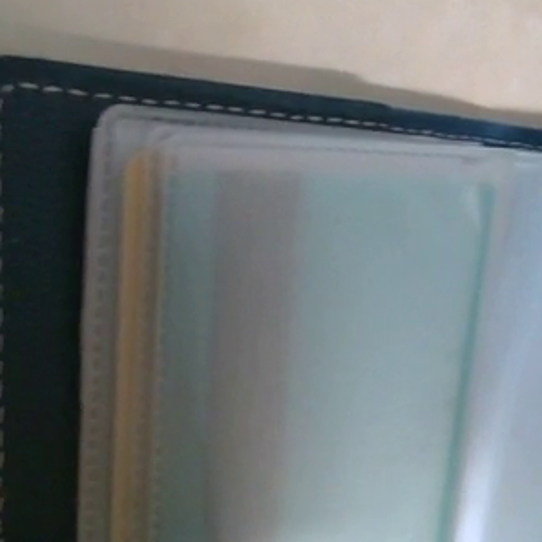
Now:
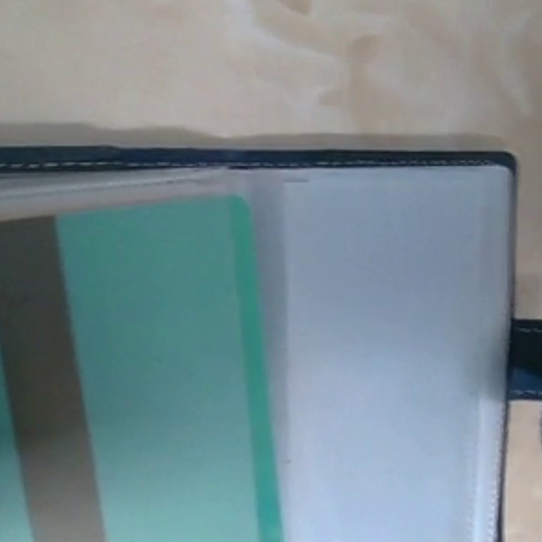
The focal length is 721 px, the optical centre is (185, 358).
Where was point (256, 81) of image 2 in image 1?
[532, 18]
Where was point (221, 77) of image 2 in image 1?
[499, 5]
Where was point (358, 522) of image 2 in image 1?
out of view
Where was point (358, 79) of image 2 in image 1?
out of view
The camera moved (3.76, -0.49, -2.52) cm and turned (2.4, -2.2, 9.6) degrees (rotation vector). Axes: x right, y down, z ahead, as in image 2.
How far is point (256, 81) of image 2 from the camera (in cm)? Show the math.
In image 1: (532, 18)
Lens distortion: small
Without the rotation = (532, 18) rotated by (-2.4, 2.2, -9.6) degrees = (500, -6)
Disparity in x = 500 - 256 = 244 px
Pixels from centre = 500 - 185 = 315 px
Depth = (focal length · move right - pixels from centre · move ahead) / disparity = (721 · 3.76 - 315 · (-2.52)) / 244 = (2710.96 - (-793.8)) / 244 = 3504.76 / 244 = 14.4 cm
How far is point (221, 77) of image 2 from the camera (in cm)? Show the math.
In image 1: (499, 5)
Lens distortion: small
Without the rotation = (499, 5) rotated by (-2.4, 2.2, -9.6) degrees = (464, -13)
Disparity in x = 464 - 221 = 243 px
Pixels from centre = 464 - 185 = 279 px
Depth = (focal length · move right - pixels from centre · move ahead) / disparity = (721 · 3.76 - 279 · (-2.52)) / 243 = (2710.96 - (-703.08)) / 243 = 3414.04 / 243 = 14.0 cm
